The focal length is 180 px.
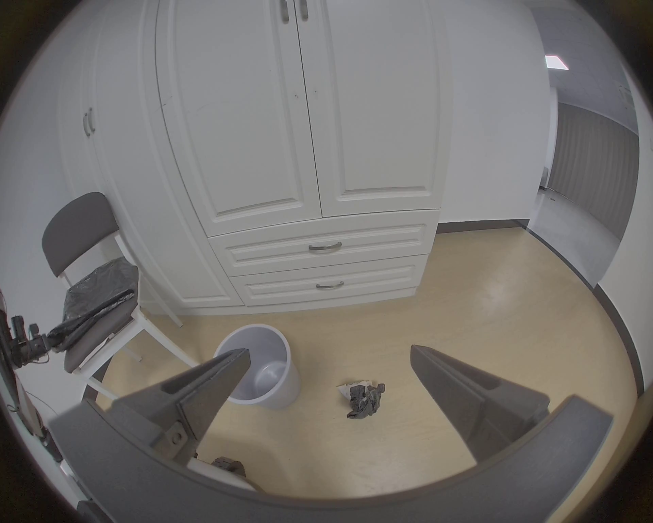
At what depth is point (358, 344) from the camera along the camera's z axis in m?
0.650

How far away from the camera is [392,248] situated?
594 mm

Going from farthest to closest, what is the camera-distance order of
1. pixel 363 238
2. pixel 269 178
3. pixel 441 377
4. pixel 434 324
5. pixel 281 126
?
pixel 434 324, pixel 363 238, pixel 269 178, pixel 281 126, pixel 441 377

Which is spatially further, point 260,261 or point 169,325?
point 169,325

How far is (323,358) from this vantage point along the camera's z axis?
0.618 m

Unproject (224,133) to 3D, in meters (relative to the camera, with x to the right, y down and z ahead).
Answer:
(-0.258, -0.329, 0.347)

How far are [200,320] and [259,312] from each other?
14.33 inches

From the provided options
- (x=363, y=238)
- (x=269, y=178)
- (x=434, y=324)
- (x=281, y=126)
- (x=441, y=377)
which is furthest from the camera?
(x=434, y=324)

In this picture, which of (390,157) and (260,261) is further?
(260,261)

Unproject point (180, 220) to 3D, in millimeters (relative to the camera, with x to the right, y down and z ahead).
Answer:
(-490, -142, 479)

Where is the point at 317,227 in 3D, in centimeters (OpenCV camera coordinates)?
(-2.4, -10.7, 53.4)

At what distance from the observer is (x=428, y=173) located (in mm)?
439

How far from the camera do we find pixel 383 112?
0.341 metres

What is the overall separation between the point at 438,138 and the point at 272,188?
487 mm

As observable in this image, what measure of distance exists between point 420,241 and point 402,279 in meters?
0.186

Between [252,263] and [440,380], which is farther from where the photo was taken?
[252,263]

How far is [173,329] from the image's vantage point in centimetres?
74.6

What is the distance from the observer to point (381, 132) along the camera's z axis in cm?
37.4

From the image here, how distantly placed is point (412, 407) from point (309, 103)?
0.910 meters

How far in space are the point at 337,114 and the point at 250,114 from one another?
0.697 ft

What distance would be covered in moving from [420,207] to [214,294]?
88.5cm

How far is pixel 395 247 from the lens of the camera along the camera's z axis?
0.592 meters

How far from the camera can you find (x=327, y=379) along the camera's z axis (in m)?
0.554
